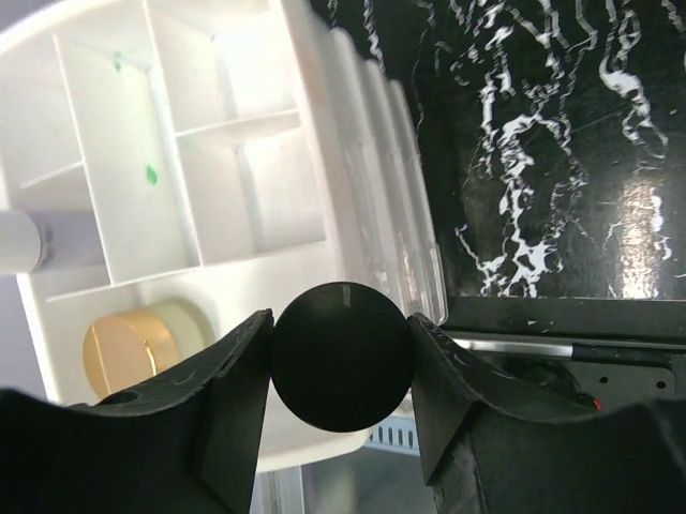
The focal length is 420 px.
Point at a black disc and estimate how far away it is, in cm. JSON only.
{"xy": [341, 369], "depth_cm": 12.5}
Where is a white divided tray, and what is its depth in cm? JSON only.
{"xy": [247, 182], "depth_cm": 22.8}
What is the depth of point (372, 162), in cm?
26.2
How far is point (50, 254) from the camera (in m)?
0.20
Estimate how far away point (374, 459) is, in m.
0.46
